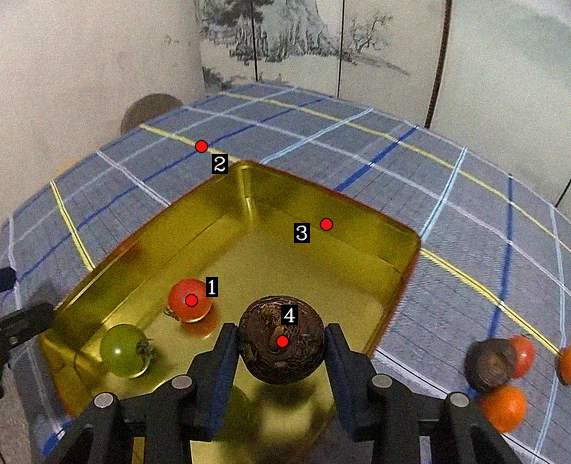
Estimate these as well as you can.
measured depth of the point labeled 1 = 16.6 centimeters.
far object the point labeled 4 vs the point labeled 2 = The point labeled 2.
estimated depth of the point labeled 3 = 23.2 centimeters.
